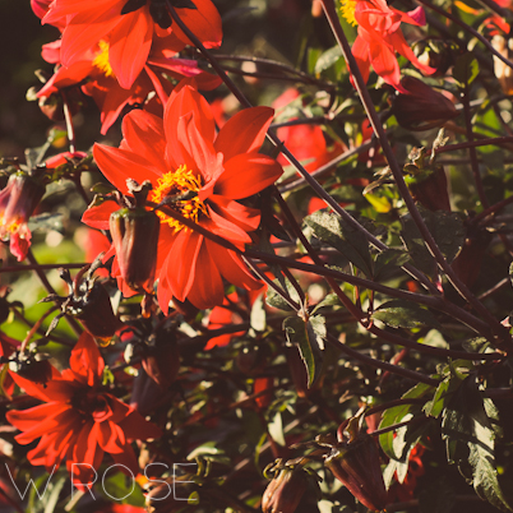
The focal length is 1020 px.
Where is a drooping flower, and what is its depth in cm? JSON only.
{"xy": [193, 190], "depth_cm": 39.3}
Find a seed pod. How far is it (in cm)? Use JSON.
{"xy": [135, 245], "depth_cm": 34.5}
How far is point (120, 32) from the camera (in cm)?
38.9
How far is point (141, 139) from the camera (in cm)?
39.2
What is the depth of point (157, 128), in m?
0.394
